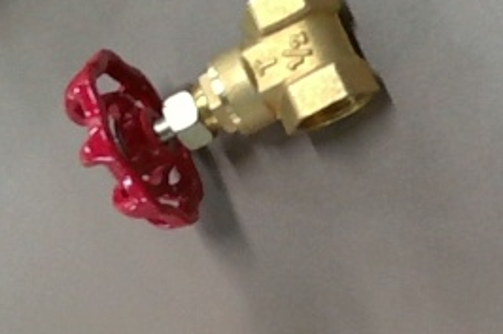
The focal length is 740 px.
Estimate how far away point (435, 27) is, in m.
0.190
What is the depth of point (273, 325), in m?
0.222
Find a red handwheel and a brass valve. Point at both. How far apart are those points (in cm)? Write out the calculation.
Red handwheel: pixel (114, 100), depth ≈ 19.4 cm
Brass valve: pixel (299, 76), depth ≈ 18.3 cm
Difference across the image ≈ 5.0 cm
Depth difference = 19.4 - 18.3 = 1.1 cm
Total distance = √(difference across the image² + depth difference²) = √(5.0² + 1.1²) = 5.1 cm
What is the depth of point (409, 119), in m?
0.196
